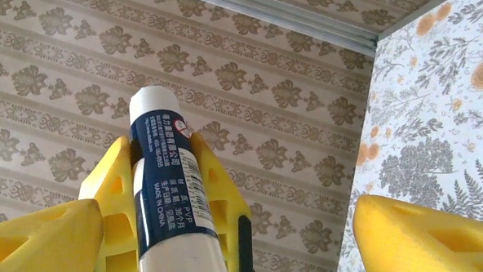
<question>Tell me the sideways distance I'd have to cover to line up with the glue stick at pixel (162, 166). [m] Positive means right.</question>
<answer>-0.022</answer>
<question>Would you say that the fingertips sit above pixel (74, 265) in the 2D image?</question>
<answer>yes</answer>
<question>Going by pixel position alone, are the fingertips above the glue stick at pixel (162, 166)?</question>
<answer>no</answer>
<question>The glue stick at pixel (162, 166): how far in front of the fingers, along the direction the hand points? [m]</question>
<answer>0.020</answer>
